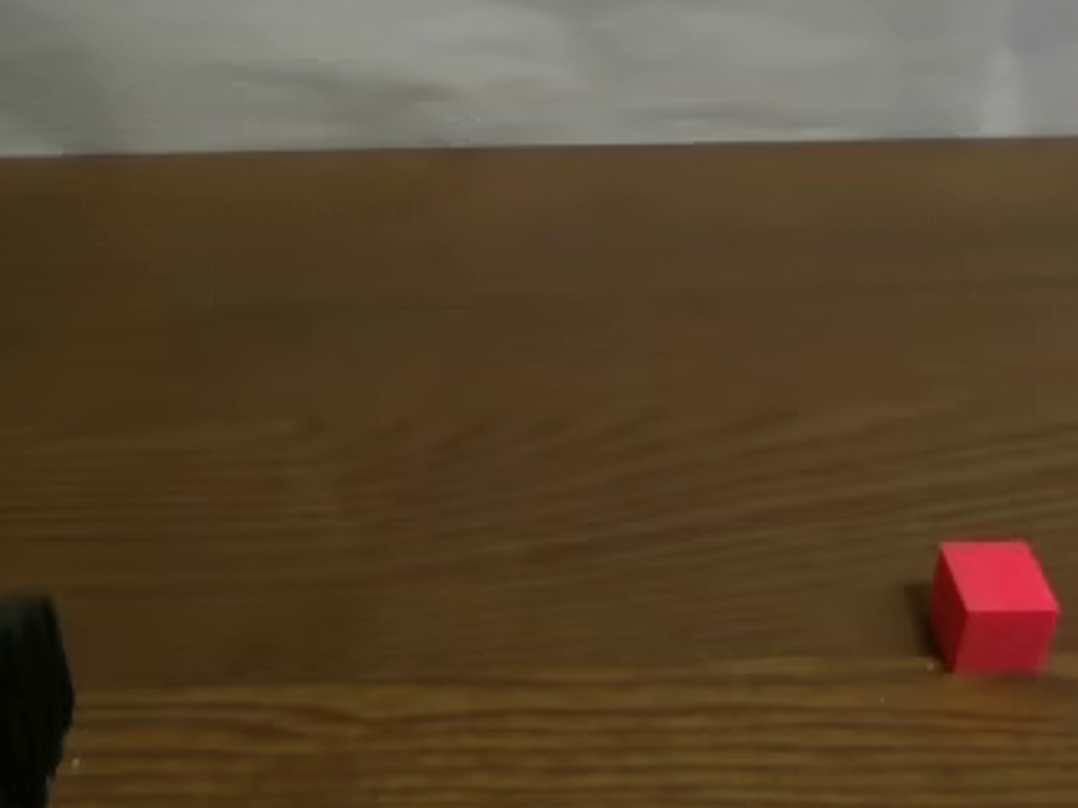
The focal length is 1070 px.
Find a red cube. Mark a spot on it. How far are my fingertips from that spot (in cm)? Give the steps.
Where the fingertips would meet: pixel (567, 669), depth: about 9.6 cm
Red cube: pixel (994, 599), depth: about 29.8 cm
Ahead = object depth - fingertip depth = 29.8 - 9.6 = 20.2 cm
Right of the fingertips: about 12.0 cm
Down from the fingertips: about 5.5 cm
Total distance = sqrt(ahead^2 + right^2 + down^2) = sqrt(20.2^2 + 12.0^2 + 5.5^2) = 24.1 cm
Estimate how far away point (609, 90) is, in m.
0.64
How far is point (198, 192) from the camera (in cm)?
60.2
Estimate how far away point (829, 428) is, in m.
0.41
